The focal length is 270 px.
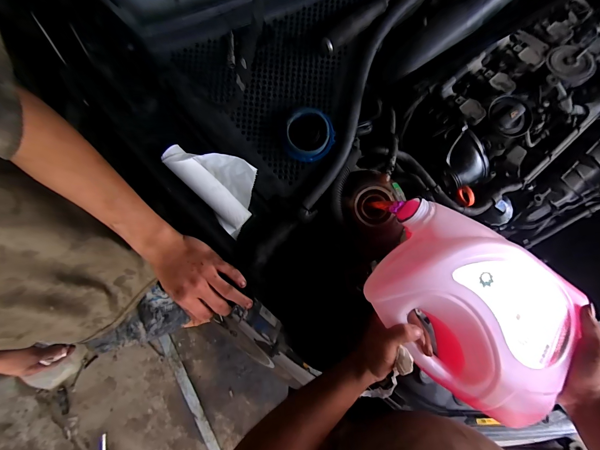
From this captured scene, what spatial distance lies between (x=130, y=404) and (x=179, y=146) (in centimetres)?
130.9

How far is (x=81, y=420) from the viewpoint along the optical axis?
1185 millimetres

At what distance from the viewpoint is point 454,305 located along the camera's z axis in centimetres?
35.0

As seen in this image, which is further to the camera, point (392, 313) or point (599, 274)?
point (599, 274)

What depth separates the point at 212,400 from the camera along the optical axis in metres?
1.22

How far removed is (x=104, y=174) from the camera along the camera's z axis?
1.058ft

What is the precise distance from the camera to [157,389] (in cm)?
120.4

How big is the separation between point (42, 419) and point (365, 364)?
59.99 inches

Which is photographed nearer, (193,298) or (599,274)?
(193,298)

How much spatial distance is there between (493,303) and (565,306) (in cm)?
12.2

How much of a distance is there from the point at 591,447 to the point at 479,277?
252 millimetres

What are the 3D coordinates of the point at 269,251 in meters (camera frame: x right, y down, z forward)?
(-0.048, 0.041, 0.425)

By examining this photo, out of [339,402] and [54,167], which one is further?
[339,402]

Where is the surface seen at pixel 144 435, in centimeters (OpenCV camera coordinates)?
(-66.8, 90.6, 118.5)

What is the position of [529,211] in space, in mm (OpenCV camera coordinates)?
(464, -26, 557)

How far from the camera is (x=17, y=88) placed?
271 mm

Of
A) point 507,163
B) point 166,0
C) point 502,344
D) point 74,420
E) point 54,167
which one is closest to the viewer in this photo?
point 54,167

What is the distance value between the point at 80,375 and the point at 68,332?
97.5 cm

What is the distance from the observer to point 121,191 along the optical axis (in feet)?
1.10

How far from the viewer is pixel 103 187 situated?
320 mm

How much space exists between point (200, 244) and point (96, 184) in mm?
136

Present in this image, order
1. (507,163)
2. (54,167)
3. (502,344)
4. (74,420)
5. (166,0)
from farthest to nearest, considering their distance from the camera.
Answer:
1. (74,420)
2. (507,163)
3. (166,0)
4. (502,344)
5. (54,167)

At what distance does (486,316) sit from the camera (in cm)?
34.6
